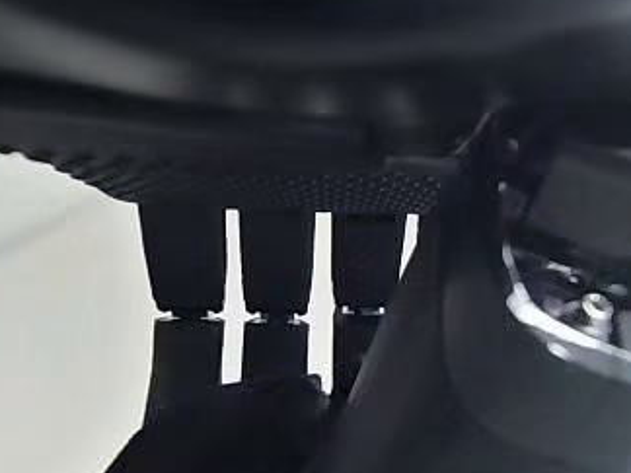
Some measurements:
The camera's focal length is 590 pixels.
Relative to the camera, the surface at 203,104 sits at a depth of 6 cm.
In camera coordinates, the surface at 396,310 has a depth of 7 cm.
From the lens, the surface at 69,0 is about 5 cm away.
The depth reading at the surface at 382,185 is 9 cm.
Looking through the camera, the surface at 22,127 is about 6 cm away.
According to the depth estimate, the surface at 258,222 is 13 cm from the camera.
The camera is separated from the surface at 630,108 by 6 cm.
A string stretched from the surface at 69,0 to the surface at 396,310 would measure 4 cm.
